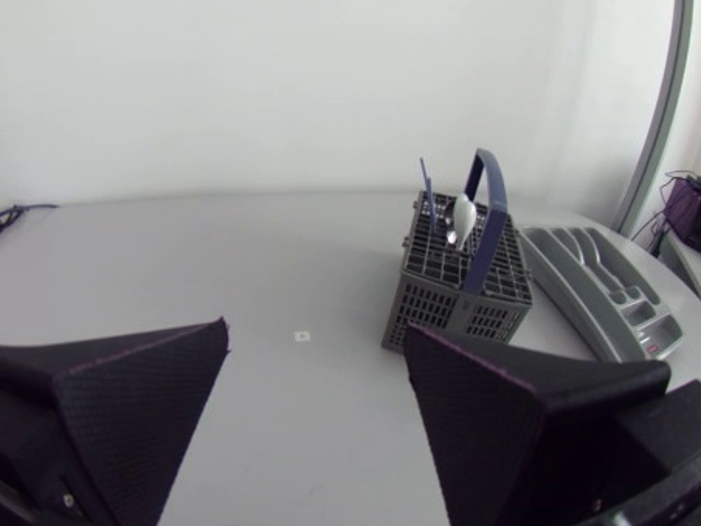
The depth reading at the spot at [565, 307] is 497 mm.
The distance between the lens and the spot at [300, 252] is 553 mm.
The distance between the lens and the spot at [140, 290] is 423 mm.
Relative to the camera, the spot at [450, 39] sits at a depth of 605 mm.
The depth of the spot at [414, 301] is 359 mm.
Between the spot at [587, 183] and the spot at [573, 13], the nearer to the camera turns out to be the spot at [573, 13].
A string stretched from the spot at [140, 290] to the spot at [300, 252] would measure 253 mm.
